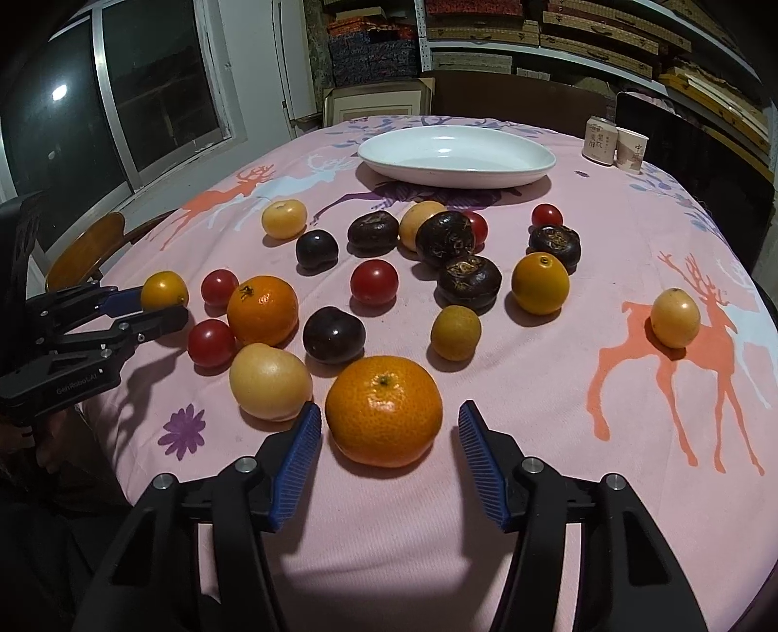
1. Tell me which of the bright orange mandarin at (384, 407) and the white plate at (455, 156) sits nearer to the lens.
bright orange mandarin
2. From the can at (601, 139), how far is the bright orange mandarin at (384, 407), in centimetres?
59.7
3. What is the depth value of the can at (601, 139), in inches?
14.1
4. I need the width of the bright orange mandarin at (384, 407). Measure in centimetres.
4.5
